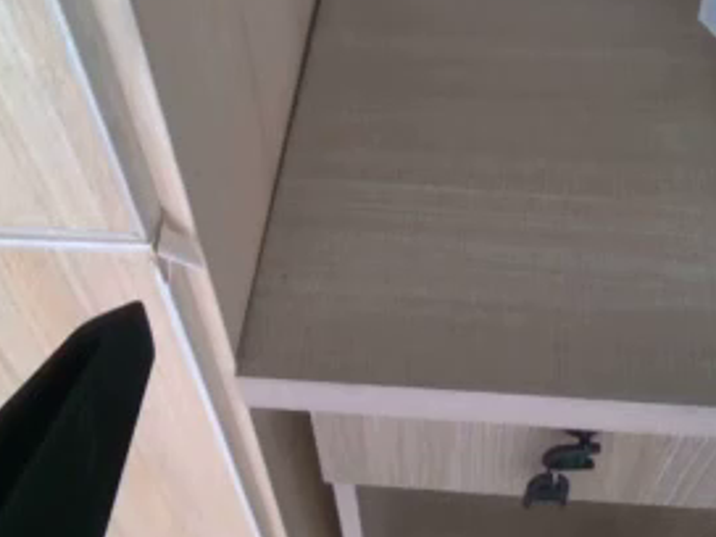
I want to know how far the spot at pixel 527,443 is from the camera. 0.442 m
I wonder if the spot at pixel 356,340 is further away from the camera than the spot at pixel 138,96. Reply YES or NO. YES
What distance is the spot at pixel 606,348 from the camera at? 0.404 m
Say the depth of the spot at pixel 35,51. 0.257 m
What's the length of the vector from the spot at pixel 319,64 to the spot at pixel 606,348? 0.250 m
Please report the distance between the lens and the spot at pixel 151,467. 0.458 m
